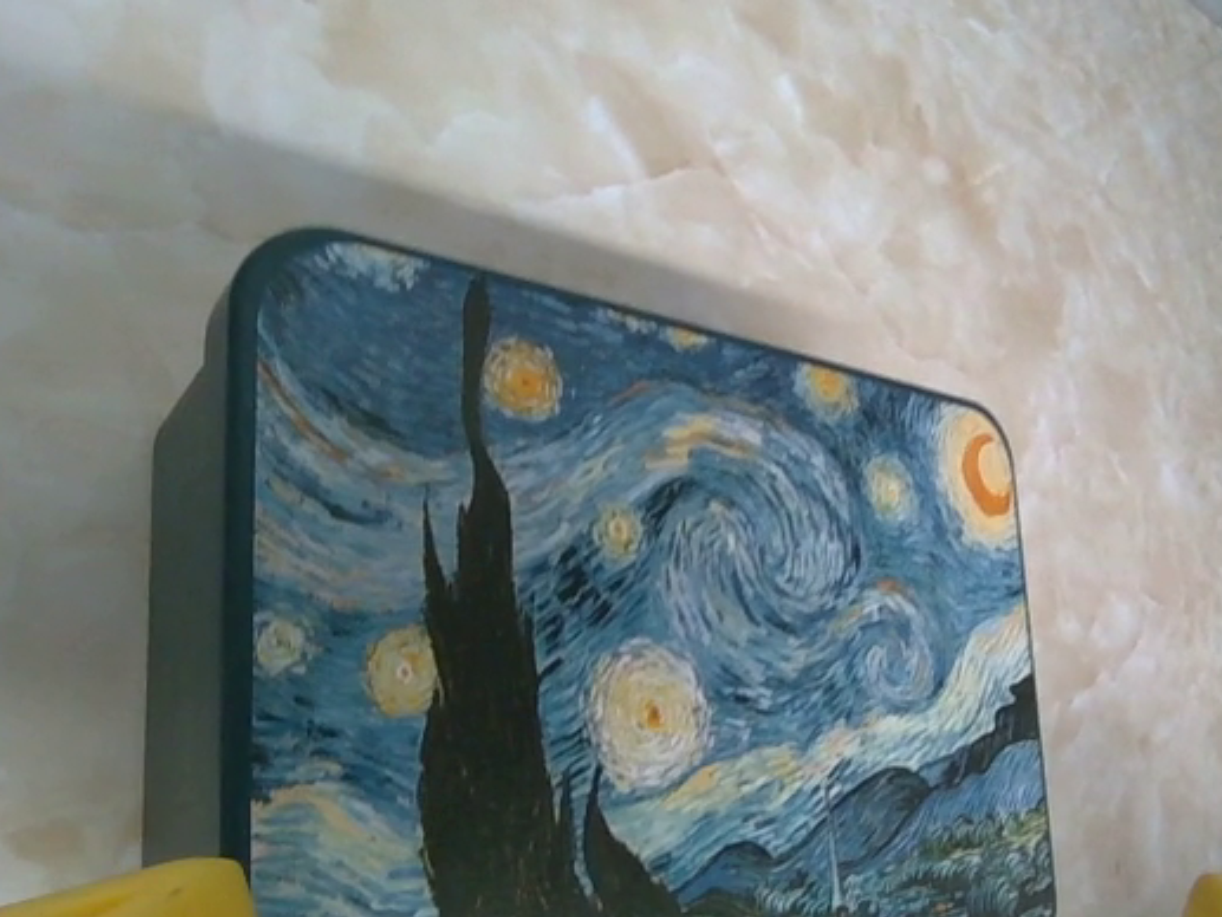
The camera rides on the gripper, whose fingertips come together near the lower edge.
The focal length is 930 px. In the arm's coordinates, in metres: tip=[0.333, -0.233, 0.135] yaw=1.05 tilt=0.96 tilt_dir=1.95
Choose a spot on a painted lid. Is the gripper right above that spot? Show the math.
Painted lid: pixel (655, 686)
Going straight down, the gripper lands at: (493, 882)
Offset right in the image ~ 0.025 m
Offset up in the image ~ 0.028 m
Image right, in the arm's axes = (cos(yaw), sin(yaw)) = (cos(1.05), sin(1.05)) = (0.498, 0.867)
Image up, in the arm's axes = (-sin(yaw), cos(yaw)) = (-0.867, 0.498)
Move = offset right * image right + offset up * image up = 0.025 * (0.498, 0.867) + 0.028 * (-0.867, 0.498) = (-0.012, 0.036) m
Goal = tip + move = (0.333, -0.233) + (-0.012, 0.036) = (0.321, -0.197) m
Distance to move = sqrt((-0.012)**2 + 0.036**2) = 0.038 m
Lined up (within 0.02 m)? 0.038 >= 0.02, so no
